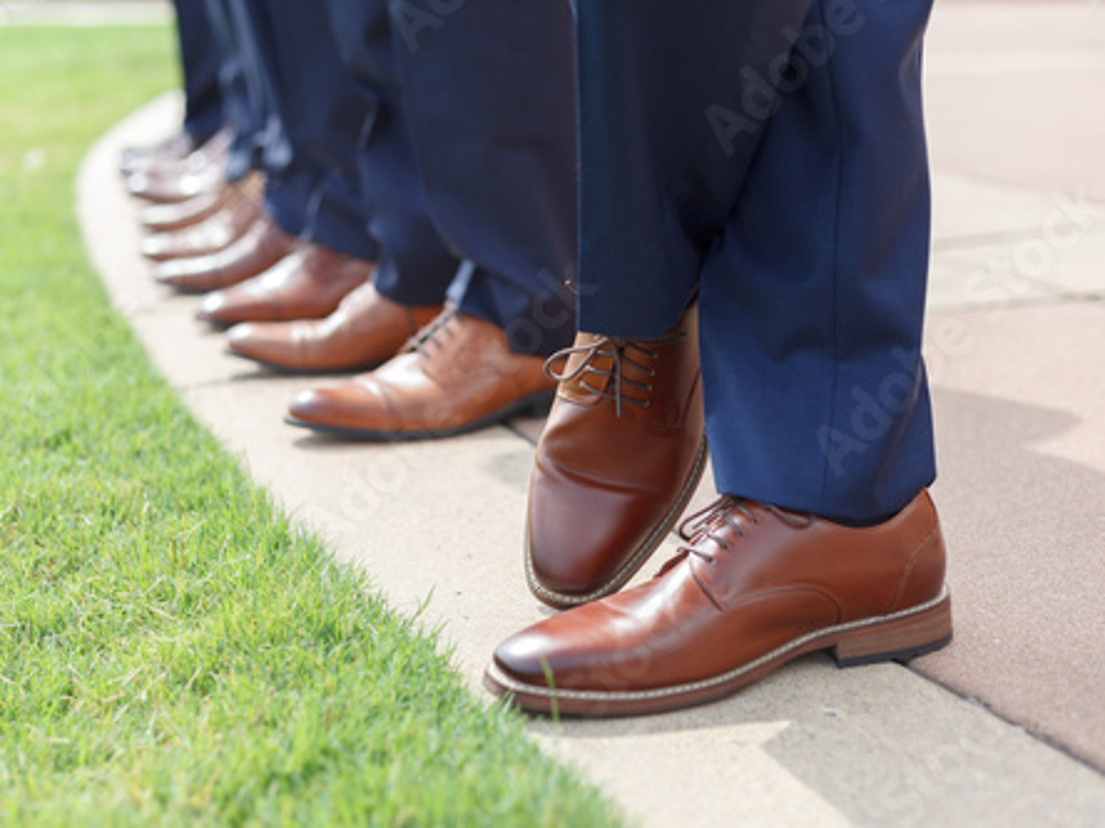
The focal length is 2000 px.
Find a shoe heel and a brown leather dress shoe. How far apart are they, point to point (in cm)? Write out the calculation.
Shoe heel: at (897, 637), depth: about 123.0 cm
Brown leather dress shoe: at (740, 612), depth: about 120.0 cm
Gap across the image: about 10.2 cm
Depth gap = 123.0 - 120.0 = 3.0 cm
Straight-line distance = sqrt(gap across the image^2 + depth gap^2) = sqrt(10.2^2 + 3.0^2) = 10.6 cm
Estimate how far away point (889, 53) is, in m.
1.16
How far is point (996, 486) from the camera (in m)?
1.49
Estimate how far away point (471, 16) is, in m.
1.56
